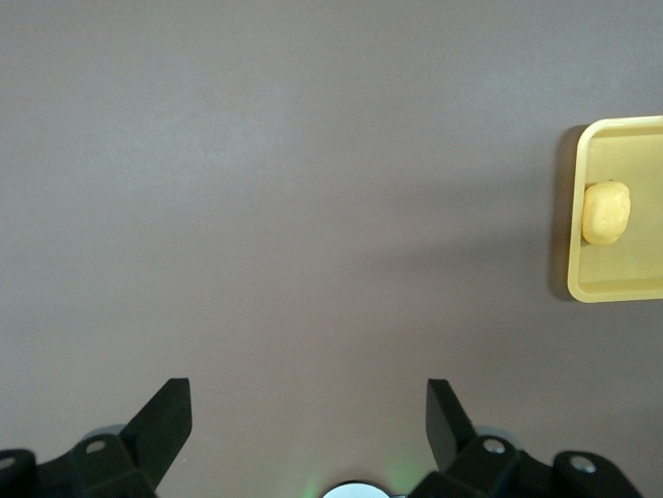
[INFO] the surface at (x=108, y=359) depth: 63.7cm
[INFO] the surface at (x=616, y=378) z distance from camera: 63.3cm
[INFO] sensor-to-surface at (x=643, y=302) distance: 60.8cm
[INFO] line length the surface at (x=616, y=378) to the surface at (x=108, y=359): 81.2cm
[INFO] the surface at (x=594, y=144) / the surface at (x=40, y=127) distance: 78.1cm
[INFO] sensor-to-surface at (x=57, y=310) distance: 62.1cm
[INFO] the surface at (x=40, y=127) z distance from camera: 56.4cm
